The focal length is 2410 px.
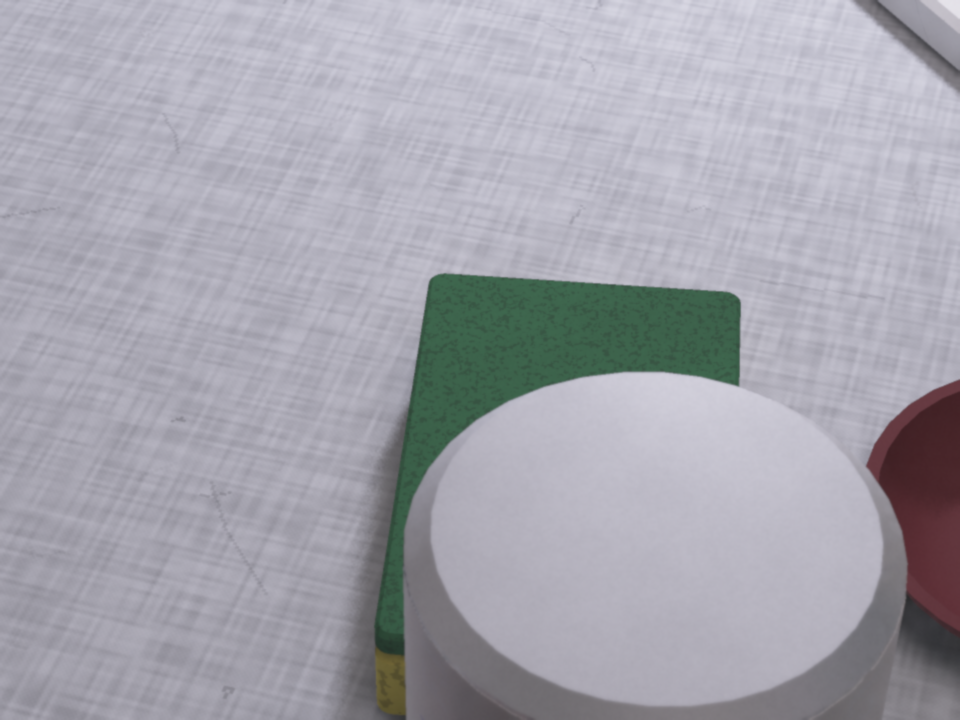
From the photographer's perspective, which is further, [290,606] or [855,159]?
[855,159]

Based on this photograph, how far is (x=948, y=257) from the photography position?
56.4 cm

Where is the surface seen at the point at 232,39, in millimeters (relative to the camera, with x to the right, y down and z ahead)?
(-64, -83, 625)

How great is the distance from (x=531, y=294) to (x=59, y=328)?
0.110m

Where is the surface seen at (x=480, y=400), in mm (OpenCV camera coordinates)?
(0, 8, 493)

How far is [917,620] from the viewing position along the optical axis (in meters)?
0.483

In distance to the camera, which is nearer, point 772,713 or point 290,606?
point 772,713

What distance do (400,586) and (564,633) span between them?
122 millimetres

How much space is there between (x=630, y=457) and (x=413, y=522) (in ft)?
0.113

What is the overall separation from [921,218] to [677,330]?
96mm

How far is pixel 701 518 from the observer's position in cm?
35.3

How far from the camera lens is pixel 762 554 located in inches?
13.72

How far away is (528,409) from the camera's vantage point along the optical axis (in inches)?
14.56

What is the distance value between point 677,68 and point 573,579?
0.295m

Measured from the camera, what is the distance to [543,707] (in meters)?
0.331

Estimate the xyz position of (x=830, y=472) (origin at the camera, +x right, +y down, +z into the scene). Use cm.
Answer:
(5.2, 1.7, 36.0)

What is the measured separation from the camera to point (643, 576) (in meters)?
0.345

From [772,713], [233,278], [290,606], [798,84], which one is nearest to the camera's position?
[772,713]

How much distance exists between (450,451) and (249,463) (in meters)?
0.155

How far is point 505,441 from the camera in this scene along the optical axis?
1.197 feet

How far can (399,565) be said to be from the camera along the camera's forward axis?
460 mm

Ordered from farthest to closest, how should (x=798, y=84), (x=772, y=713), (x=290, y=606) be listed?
(x=798, y=84) > (x=290, y=606) > (x=772, y=713)
